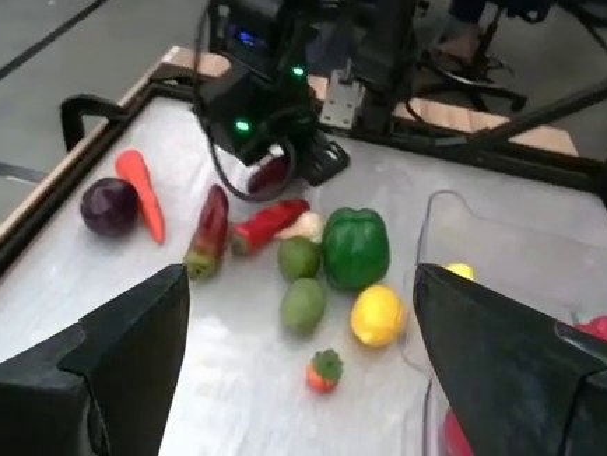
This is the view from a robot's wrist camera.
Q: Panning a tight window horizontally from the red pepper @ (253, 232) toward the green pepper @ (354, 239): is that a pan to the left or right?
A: right
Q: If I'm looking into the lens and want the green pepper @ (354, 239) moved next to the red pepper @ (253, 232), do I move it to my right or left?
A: right
